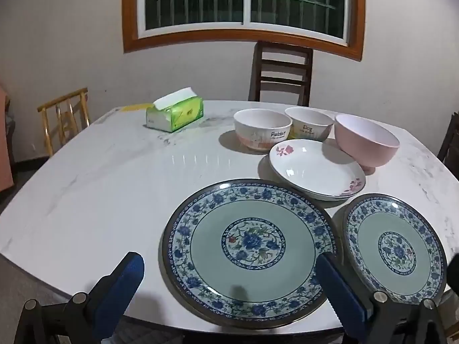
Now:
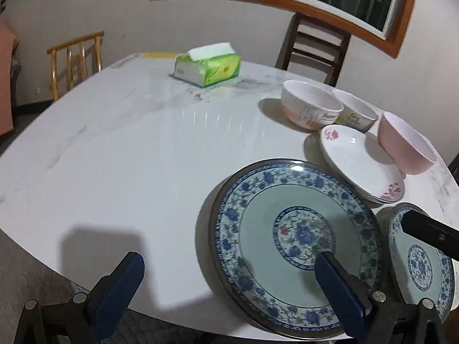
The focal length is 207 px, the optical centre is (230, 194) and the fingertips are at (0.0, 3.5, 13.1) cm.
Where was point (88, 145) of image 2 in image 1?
[79, 192]
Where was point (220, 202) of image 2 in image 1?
[174, 221]
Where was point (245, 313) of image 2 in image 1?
[190, 304]
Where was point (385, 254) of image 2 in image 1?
[341, 245]
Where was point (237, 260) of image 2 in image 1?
[187, 265]
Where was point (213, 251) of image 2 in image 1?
[165, 258]
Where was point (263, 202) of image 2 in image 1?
[212, 219]
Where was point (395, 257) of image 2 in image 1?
[357, 247]
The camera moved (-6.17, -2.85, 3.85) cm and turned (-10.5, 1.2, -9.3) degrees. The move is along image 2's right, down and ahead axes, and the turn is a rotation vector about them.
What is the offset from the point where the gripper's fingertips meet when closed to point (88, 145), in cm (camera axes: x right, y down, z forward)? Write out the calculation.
Same point in image 1: (79, 192)
Lens distortion: too large to triangulate
Estimated depth ≈ 24.6 cm
Right of the camera ≈ -20.9 cm
Down from the camera ≈ -7.2 cm
Offset = (right, down, depth) - fingertips = (-20.9, -7.2, 24.6) - (0.0, 3.5, 13.1) = (-20.9, -10.7, 11.5) cm
Between the fingers? no
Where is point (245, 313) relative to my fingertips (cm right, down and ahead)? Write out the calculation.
Same point in image 1: (190, 304)
Lens distortion: too large to triangulate
Estimated depth ≈ 13.6 cm
Right of the camera ≈ 1.1 cm
Down from the camera ≈ 8.9 cm
Offset = (right, down, depth) - fingertips = (1.1, 8.9, 13.6) - (0.0, 3.5, 13.1) = (1.1, 5.4, 0.5) cm
Between the fingers? no
